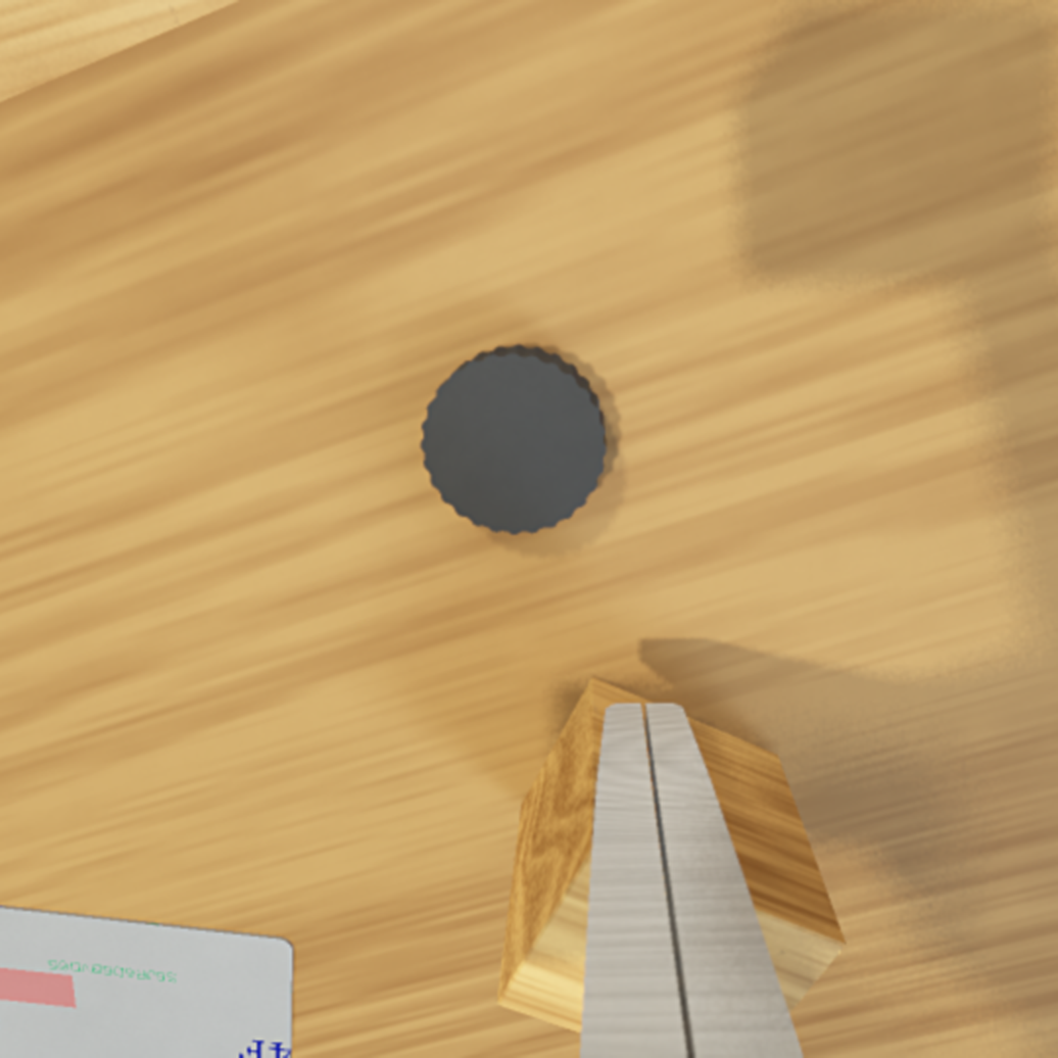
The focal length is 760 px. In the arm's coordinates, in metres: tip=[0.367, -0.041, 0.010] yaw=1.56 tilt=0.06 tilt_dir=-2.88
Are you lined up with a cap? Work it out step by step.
Cap: at (514, 439)
Spot straight below the gripper: (635, 640)
Gap right in the picture ≈ -0.020 m
Gap up in the picture ≈ 0.044 m
Picture right, in the arm's axes = (cos(yaw), sin(yaw)) = (cos(1.56), sin(1.56)) = (0.011, 1.000)
Picture up, in the arm's axes = (-sin(yaw), cos(yaw)) = (-1.000, 0.011)
Move = gap right · picture right + gap up · picture up = -0.020 · (0.011, 1.000) + 0.044 · (-1.000, 0.011) = (-0.044, -0.020) m
Goal = tip + move = (0.367, -0.041) + (-0.044, -0.020) = (0.323, -0.061) m
Distance to move = √((-0.044)² + (-0.020)²) = 0.048 m
Lined up (within 0.02 m)? 0.048 ≥ 0.02, so no
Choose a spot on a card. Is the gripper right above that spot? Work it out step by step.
Card: at (106, 986)
Spot straight below the gripper: (635, 640)
Gap right in the picture ≈ -0.129 m
Gap up in the picture ≈ -0.095 m
Picture right, in the arm's axes = (cos(yaw), sin(yaw)) = (cos(1.56), sin(1.56)) = (0.011, 1.000)
Picture up, in the arm's axes = (-sin(yaw), cos(yaw)) = (-1.000, 0.011)
Move = gap right · picture right + gap up · picture up = -0.129 · (0.011, 1.000) + (-0.095) · (-1.000, 0.011) = (0.094, -0.130) m
Goal = tip + move = (0.367, -0.041) + (0.094, -0.130) = (0.461, -0.171) m
Distance to move = √(0.094² + (-0.130)²) = 0.160 m
Lined up (within 0.02 m)? 0.160 ≥ 0.02, so no
